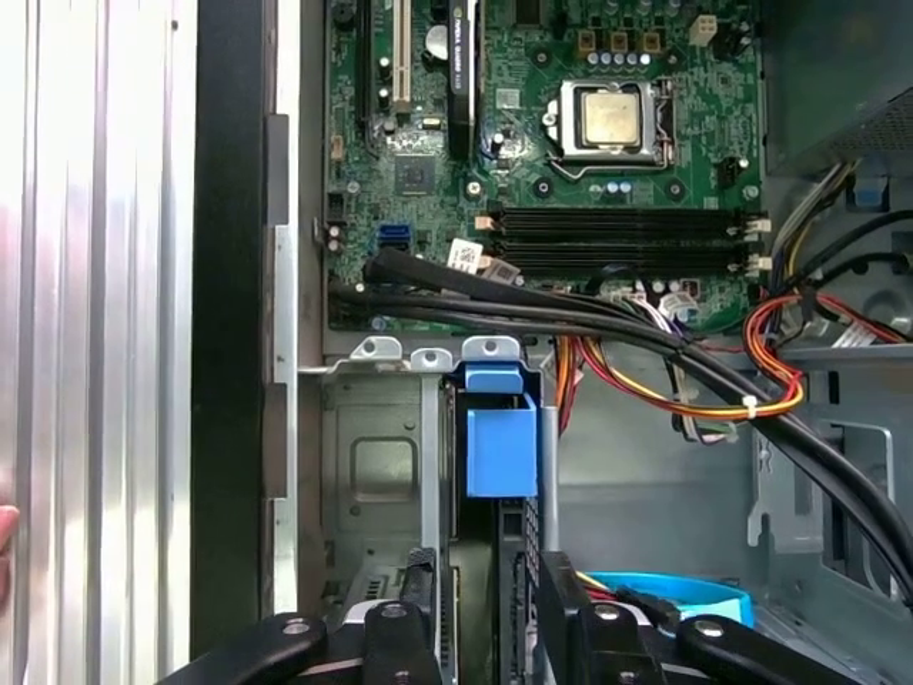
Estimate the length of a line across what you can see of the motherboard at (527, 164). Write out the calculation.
Real size ≈ 24.4 cm
Edge pixels: (327, 164), (761, 164)
Size in pixels = 761 - 327 = 434 px
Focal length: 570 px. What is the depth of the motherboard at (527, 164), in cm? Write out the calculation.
Depth = focal length * real size / size in pixels = 570 * 24.4 / 434 = 32.0 cm
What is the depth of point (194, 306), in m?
0.149
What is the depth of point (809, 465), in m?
0.223
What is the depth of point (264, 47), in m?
0.154
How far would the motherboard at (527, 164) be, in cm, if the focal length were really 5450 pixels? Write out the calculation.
Depth = focal length * real size / size in pixels = 5450 * 24.4 / 434 = 306.4 cm
